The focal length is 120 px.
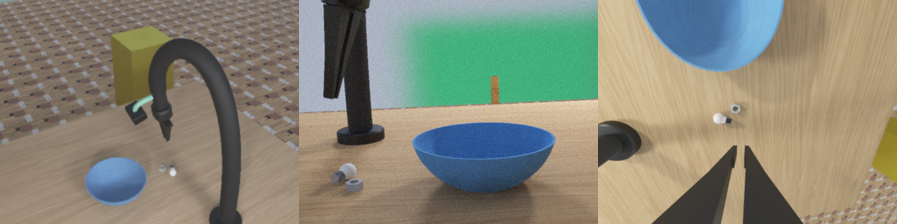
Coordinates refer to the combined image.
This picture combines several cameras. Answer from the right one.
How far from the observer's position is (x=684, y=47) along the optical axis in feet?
0.593

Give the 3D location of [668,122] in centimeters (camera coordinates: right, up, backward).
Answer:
(-17.3, -2.4, -25.5)

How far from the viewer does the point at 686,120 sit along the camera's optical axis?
0.844 feet

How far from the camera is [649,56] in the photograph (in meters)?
0.208

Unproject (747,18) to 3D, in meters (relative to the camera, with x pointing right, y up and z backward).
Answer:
(0.001, 0.160, -0.198)

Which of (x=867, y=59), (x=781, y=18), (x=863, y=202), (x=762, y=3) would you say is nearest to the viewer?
(x=762, y=3)

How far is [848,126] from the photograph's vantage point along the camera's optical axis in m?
0.309

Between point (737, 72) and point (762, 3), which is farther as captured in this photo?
point (737, 72)

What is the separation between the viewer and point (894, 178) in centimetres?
83.9

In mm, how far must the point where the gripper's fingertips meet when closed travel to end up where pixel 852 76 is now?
297

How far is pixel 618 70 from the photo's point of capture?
21.1 centimetres

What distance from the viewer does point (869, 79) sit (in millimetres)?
268

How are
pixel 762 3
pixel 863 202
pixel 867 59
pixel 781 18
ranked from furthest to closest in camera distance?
pixel 863 202, pixel 867 59, pixel 781 18, pixel 762 3

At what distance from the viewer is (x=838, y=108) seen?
28.6cm

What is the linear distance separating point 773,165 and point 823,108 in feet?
0.657

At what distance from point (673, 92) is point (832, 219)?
2.699 metres

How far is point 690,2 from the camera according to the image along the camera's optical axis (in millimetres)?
184

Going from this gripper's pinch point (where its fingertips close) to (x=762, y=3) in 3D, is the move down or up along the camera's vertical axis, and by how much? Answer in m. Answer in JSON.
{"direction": "up", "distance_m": 0.215}

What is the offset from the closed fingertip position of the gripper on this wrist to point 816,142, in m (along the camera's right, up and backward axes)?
(0.197, -0.033, -0.165)

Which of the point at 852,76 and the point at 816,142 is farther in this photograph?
the point at 816,142

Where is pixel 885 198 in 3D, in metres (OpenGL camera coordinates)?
(2.049, -1.286, -1.728)

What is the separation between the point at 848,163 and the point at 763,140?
0.289 meters

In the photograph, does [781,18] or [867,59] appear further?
[867,59]

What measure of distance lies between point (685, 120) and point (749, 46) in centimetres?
20.2

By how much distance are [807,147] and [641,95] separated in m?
0.407

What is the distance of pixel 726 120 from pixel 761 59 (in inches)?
5.68
